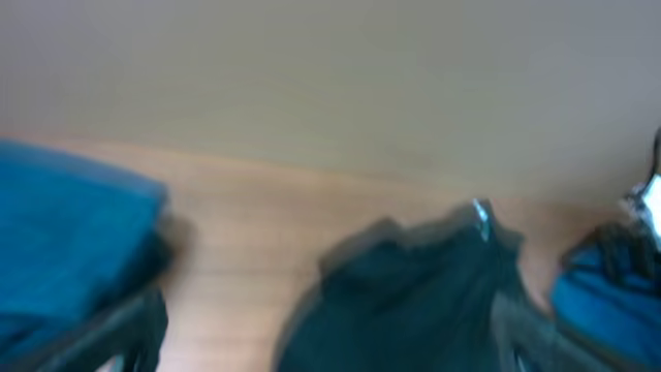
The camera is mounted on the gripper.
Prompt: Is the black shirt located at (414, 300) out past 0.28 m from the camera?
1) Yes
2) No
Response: 1)

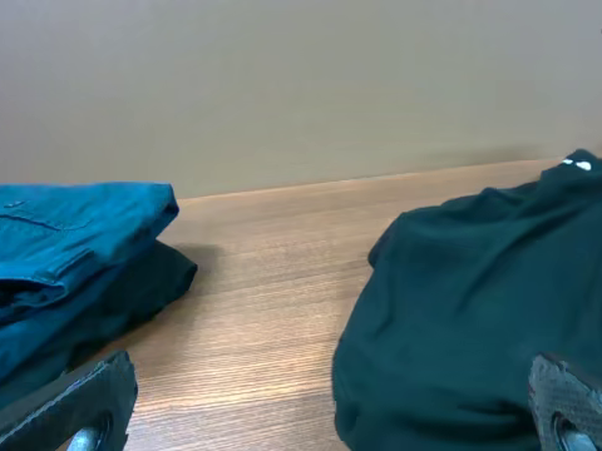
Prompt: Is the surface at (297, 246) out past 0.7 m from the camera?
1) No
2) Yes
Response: 1)

